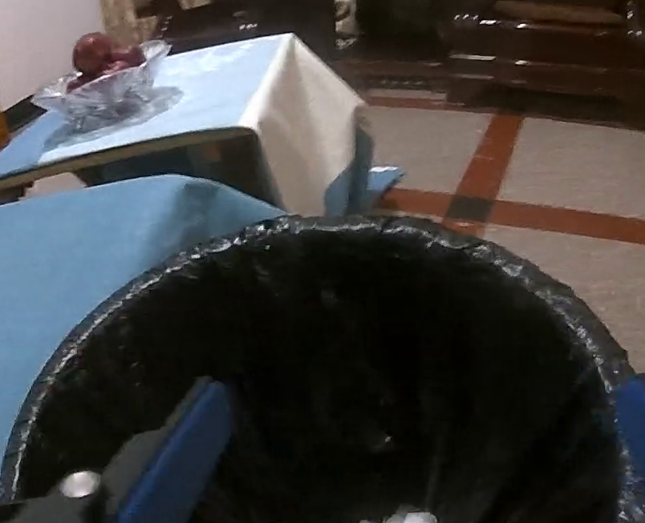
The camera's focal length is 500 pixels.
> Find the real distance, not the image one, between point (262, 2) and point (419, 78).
The estimated distance from point (419, 78) to point (262, 2) is 0.82 m.
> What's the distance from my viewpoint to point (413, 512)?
The camera sees point (413, 512) at a depth of 0.38 m.
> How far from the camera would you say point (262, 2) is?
Seen from the camera, point (262, 2) lies at a depth of 2.05 m.
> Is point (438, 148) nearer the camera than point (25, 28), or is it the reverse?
Depth-wise, of point (438, 148) and point (25, 28), the nearer is point (438, 148).
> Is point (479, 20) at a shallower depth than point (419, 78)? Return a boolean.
True
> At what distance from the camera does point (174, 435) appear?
The depth of point (174, 435) is 0.09 m.
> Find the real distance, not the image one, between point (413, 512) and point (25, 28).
The vector from point (413, 512) to point (25, 28) has a length of 3.95 m.
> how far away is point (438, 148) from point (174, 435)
Measured in 3D, the distance from point (174, 435) to point (438, 148) is 1.59 m.
